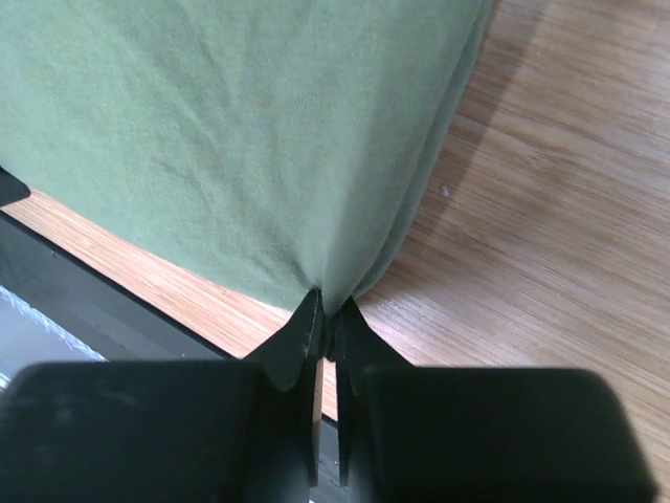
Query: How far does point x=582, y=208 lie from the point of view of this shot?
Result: about 9.4 cm
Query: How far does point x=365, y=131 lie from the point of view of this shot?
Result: about 10.4 cm
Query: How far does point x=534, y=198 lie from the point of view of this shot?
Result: about 9.8 cm
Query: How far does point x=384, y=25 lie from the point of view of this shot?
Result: about 8.9 cm
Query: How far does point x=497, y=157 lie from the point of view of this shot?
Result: about 9.7 cm
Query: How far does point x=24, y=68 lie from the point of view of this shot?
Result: about 15.9 cm
